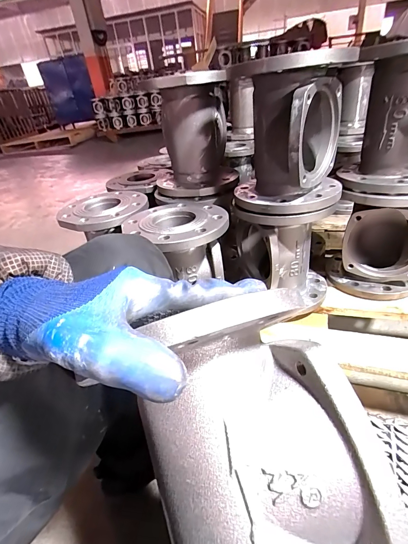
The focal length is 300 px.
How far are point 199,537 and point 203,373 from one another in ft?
0.31

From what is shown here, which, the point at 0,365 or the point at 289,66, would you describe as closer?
the point at 0,365

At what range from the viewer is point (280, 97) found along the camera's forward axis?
0.46m

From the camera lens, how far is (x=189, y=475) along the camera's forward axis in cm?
18.7

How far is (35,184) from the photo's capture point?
7.606 feet

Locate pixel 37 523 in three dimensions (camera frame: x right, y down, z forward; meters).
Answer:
(-0.151, 0.229, 0.269)

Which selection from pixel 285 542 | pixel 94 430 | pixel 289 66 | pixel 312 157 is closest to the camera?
pixel 285 542

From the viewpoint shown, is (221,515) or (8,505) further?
(8,505)

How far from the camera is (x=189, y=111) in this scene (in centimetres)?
59.0

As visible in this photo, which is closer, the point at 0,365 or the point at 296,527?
the point at 296,527

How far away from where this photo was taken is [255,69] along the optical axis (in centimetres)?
40.1

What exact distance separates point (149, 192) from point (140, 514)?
65.2 centimetres

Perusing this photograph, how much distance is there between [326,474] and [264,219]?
39.8 cm

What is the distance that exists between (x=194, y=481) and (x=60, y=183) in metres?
2.46

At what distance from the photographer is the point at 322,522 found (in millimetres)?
176

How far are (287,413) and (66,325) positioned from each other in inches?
5.91

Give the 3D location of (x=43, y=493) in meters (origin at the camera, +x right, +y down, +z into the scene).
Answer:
(-0.144, 0.199, 0.265)

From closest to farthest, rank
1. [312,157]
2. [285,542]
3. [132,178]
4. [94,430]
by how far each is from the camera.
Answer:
1. [285,542]
2. [94,430]
3. [312,157]
4. [132,178]

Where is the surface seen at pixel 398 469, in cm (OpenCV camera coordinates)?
(22.6, 22.9, 34.3)

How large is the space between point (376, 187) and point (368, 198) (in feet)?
0.07

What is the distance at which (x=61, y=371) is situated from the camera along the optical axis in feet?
0.81

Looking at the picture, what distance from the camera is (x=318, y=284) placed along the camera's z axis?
66.2cm

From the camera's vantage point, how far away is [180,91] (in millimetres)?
552
